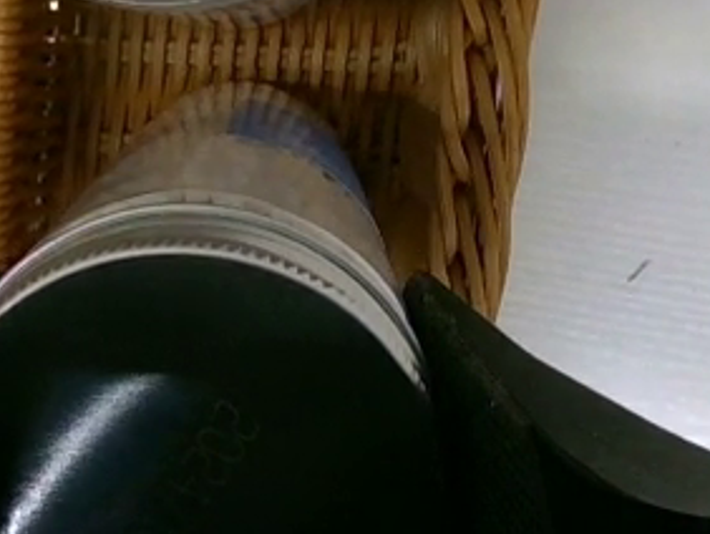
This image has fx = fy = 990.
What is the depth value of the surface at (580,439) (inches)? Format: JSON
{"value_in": 3.5}
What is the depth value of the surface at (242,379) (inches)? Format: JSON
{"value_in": 3.8}
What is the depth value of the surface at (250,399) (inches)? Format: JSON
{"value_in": 3.8}
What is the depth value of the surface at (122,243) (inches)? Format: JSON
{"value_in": 3.9}
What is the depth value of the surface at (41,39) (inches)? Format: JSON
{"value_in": 8.3}
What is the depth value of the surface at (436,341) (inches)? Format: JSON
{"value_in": 4.6}
